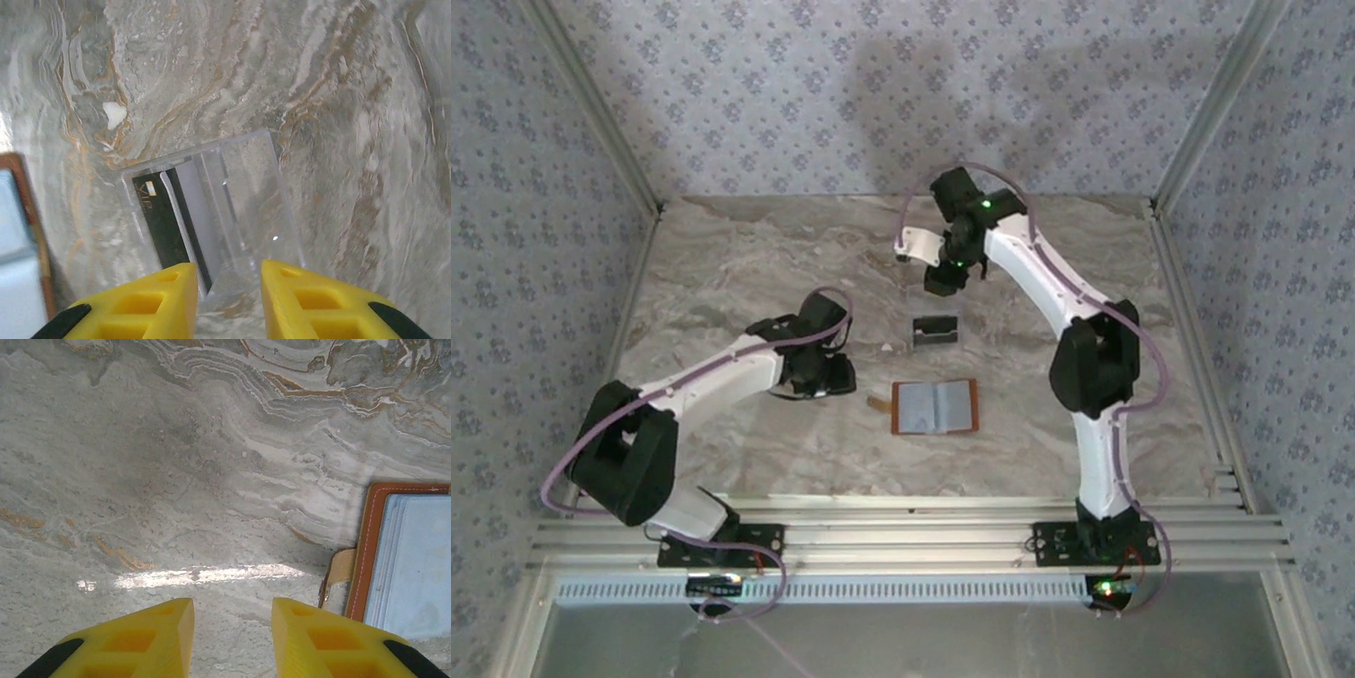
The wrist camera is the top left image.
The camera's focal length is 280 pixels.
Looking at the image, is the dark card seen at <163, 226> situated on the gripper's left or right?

left

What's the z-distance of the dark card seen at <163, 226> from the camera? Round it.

20 cm

